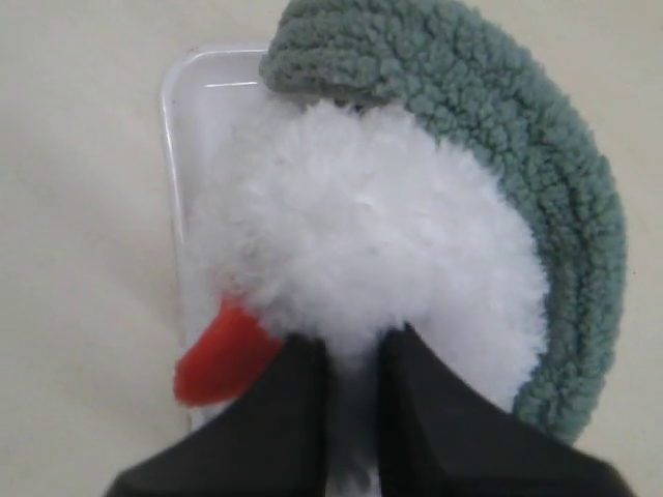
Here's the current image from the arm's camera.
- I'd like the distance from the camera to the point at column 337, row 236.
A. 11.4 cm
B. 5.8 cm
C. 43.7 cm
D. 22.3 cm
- A.
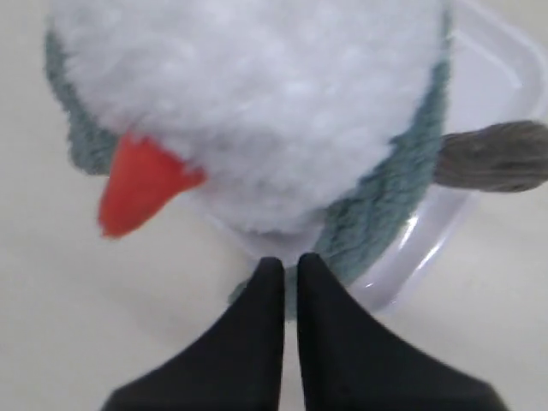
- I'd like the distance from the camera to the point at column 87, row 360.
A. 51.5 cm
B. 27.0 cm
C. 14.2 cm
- B.
